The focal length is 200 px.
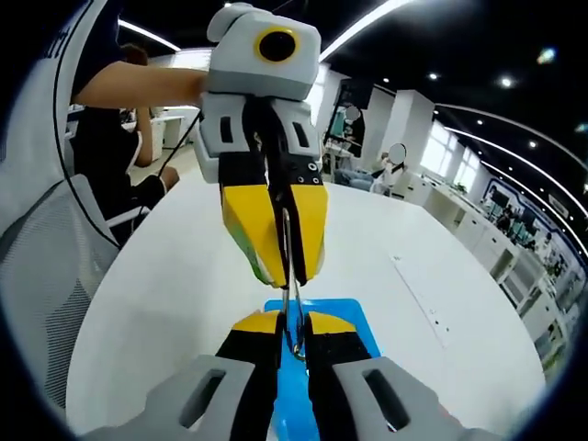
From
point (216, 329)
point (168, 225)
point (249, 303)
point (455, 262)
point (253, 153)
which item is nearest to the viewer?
point (253, 153)

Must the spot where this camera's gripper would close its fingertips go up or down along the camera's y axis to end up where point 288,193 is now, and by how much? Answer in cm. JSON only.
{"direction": "up", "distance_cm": 7.8}

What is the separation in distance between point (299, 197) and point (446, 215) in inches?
129.47

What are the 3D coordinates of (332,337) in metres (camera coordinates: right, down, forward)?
(0.016, 0.050, 0.076)

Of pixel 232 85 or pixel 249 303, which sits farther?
pixel 249 303

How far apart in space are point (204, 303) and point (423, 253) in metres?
0.580

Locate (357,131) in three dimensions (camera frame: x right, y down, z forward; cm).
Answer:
(85.3, -127.9, 235.8)

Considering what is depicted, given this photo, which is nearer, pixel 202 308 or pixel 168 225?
pixel 202 308

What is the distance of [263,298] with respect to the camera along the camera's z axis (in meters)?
0.268

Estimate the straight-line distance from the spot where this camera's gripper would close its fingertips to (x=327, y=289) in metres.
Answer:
0.199

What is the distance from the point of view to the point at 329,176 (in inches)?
90.67

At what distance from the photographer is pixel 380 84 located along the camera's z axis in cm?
335.6

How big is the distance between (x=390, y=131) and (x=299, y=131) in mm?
4547

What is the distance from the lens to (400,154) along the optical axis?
1906 mm

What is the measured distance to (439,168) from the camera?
4.193 meters

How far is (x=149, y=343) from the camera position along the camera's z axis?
0.496 feet

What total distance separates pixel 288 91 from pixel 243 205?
99mm

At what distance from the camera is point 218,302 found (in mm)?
240

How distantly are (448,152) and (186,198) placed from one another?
6.201 metres

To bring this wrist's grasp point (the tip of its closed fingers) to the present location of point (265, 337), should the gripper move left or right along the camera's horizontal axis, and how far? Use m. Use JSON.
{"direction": "left", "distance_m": 0.018}

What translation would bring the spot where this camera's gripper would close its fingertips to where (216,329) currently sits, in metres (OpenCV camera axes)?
(-0.103, 0.069, 0.080)

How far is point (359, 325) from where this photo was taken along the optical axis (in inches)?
8.33

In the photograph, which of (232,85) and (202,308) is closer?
(232,85)

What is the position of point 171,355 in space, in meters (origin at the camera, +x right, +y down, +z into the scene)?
(-0.143, 0.150, 0.153)

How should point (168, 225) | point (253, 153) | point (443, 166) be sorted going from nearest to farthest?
point (253, 153) → point (168, 225) → point (443, 166)

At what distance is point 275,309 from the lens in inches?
7.98
